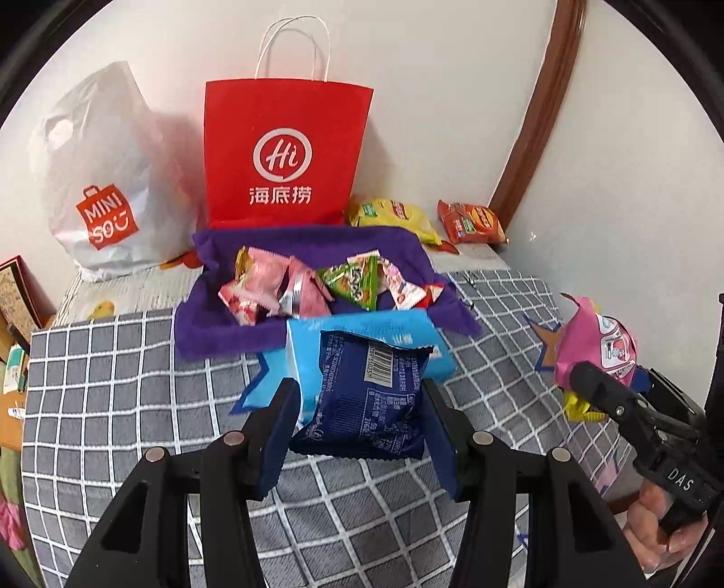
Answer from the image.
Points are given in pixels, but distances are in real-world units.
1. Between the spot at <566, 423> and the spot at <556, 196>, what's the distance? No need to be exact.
53 cm
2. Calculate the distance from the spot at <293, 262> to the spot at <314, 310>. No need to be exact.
7 cm
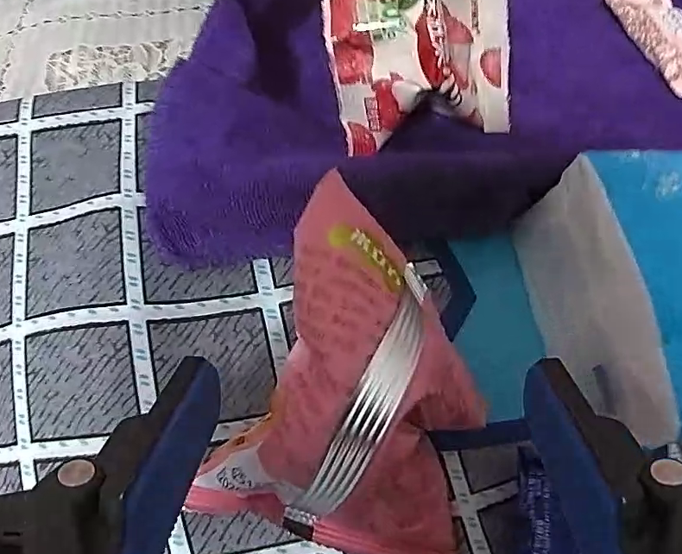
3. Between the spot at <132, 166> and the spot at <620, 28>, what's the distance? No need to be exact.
27 cm
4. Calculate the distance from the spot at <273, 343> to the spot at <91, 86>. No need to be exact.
13 cm
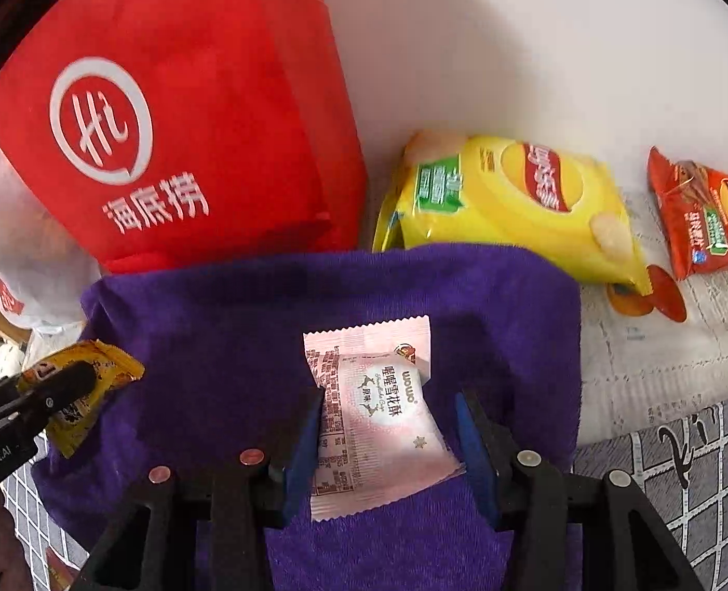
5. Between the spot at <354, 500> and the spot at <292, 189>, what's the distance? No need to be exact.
13 cm
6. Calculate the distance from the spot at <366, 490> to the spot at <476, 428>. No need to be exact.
4 cm
